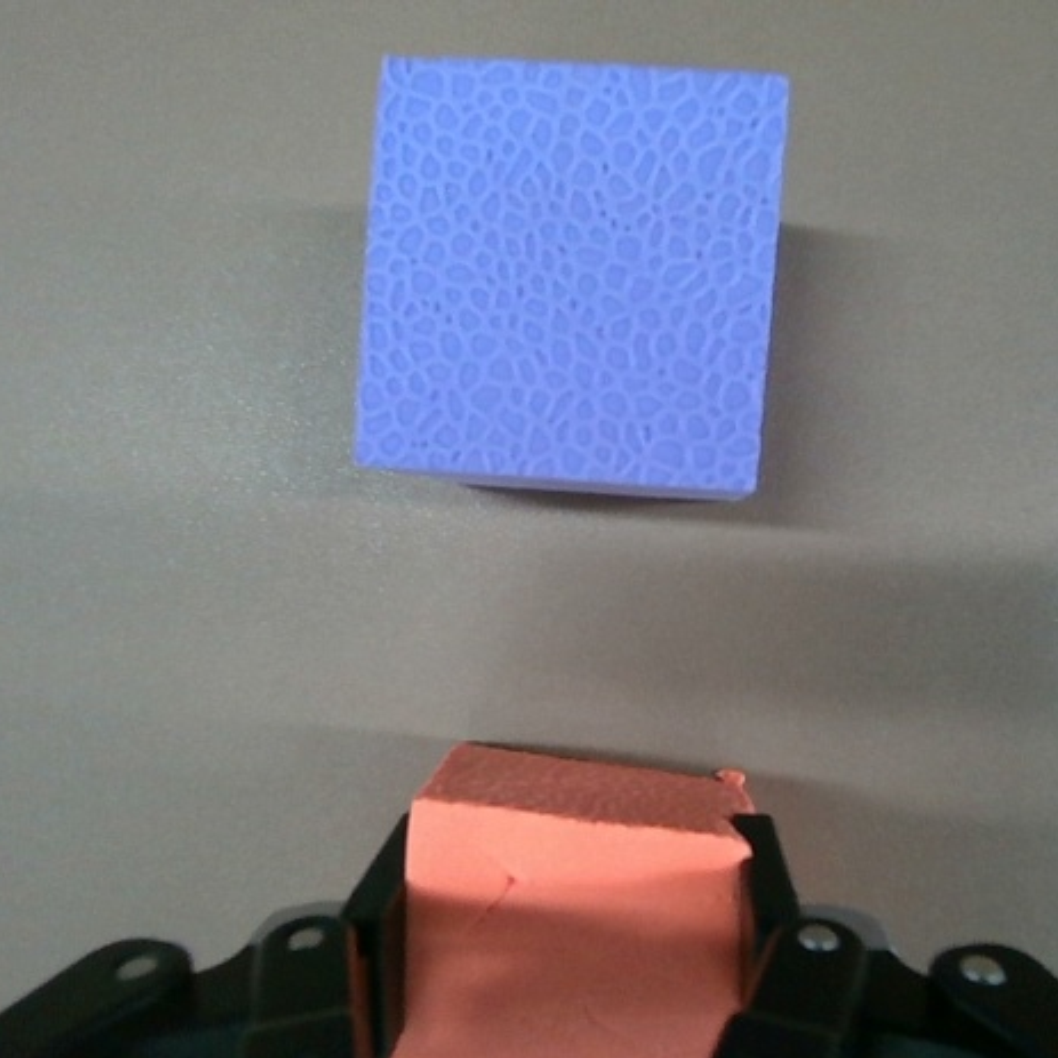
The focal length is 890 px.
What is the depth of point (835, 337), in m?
0.183
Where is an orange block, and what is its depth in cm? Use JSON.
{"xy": [563, 915], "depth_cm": 13.4}
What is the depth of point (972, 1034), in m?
0.101
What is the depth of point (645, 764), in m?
0.187
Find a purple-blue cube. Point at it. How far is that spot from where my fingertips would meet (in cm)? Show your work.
Where the fingertips would meet: pixel (584, 893), depth ~ 16.4 cm
Purple-blue cube: pixel (572, 273), depth ~ 12.4 cm
Ahead = object depth - fingertip depth = 12.4 - 16.4 = -4.0 cm
Right of the fingertips ~ 0.1 cm
Down from the fingertips ~ -10.2 cm
Straight-line distance = sqrt(ahead**2 + right**2 + down**2) = sqrt((-4.0)**2 + 0.1**2 + (-10.2)**2) = 11.0 cm
